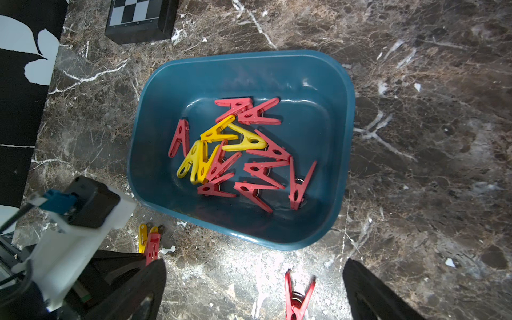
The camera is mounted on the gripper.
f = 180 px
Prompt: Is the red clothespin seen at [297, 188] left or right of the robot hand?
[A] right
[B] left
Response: A

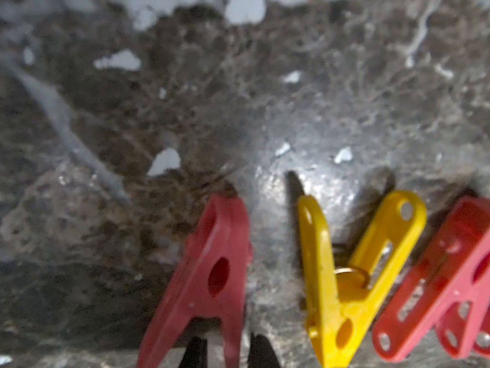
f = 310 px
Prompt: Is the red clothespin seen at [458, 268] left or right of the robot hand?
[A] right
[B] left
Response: A

